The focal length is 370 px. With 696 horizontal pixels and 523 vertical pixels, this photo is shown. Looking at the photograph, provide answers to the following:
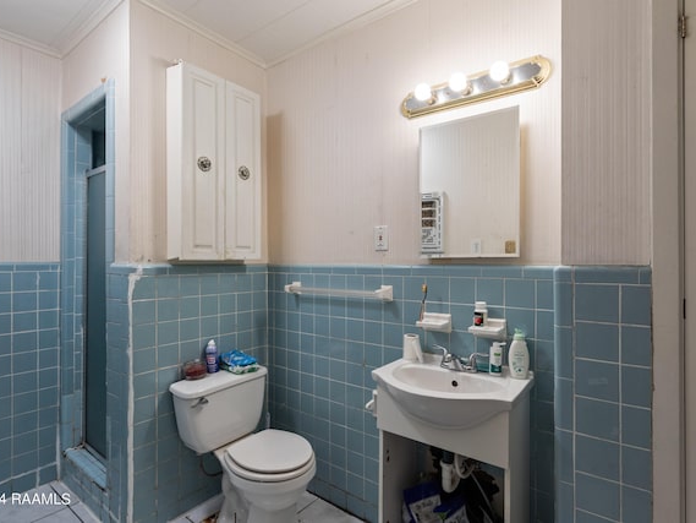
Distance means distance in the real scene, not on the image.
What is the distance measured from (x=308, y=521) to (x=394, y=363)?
0.96m

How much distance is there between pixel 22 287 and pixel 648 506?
280 cm

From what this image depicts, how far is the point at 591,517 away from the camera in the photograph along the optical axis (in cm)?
96

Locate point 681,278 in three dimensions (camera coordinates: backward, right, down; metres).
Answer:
(-0.86, 0.79, 0.04)

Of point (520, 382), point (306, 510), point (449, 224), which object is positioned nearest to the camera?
point (520, 382)

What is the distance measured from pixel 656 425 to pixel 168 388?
6.09 ft

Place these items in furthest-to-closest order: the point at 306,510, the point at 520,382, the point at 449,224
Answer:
the point at 306,510, the point at 449,224, the point at 520,382

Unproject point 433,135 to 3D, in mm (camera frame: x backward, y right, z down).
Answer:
(-1577, 367, -540)

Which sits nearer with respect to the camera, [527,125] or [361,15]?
[527,125]

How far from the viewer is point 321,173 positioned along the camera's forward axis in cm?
202

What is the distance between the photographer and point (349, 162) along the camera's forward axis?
1.90 metres

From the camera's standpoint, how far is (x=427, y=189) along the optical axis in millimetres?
1593

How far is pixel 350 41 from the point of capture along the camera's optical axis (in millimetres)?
1893

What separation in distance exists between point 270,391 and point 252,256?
0.85 metres

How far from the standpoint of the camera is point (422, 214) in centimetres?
160

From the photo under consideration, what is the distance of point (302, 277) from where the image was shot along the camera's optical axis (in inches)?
82.6

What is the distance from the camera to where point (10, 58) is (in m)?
1.99

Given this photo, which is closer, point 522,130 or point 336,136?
point 522,130

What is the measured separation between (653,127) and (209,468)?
232cm

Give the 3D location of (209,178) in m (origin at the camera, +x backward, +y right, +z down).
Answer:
(-1.84, -0.68, -0.41)

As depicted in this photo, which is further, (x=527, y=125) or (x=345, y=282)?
(x=345, y=282)

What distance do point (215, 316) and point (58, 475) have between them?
1357mm

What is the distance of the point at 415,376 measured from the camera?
1519mm
